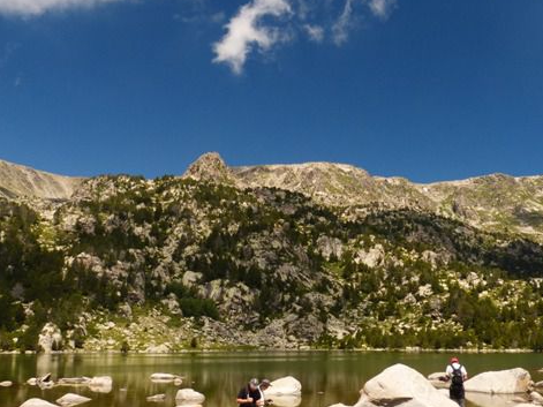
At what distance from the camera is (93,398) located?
80021 mm

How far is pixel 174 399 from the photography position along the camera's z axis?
77061 millimetres

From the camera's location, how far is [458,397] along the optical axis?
45.1 meters

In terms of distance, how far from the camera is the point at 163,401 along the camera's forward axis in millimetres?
75075

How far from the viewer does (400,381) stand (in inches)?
1709

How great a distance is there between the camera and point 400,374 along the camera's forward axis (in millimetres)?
44356

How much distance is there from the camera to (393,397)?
42347 mm

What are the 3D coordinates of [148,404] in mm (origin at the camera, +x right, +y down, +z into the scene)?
(-15615, 25647, 72670)

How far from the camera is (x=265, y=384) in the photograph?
3997 centimetres

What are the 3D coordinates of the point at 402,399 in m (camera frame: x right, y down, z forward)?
(10.15, 15.07, 42.42)

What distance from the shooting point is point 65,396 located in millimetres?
75940
